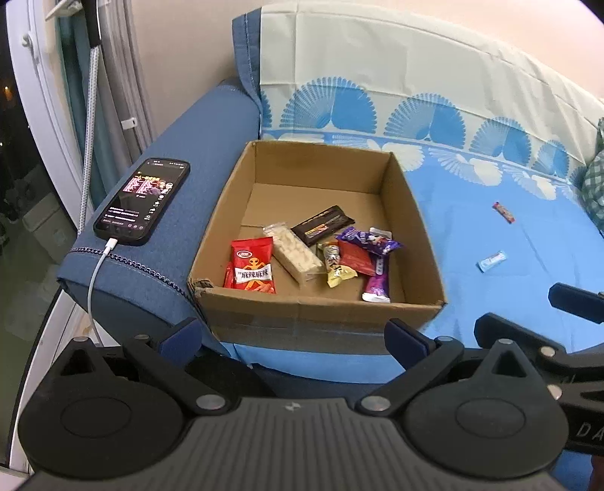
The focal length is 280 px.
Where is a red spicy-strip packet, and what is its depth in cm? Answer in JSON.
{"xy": [252, 254], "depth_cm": 42.2}
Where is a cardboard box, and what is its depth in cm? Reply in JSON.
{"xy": [279, 181], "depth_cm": 57.3}
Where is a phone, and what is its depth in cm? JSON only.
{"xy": [131, 215], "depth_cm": 29.1}
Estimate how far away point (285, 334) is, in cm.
33.3
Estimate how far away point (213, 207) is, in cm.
37.7
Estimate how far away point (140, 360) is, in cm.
7.4
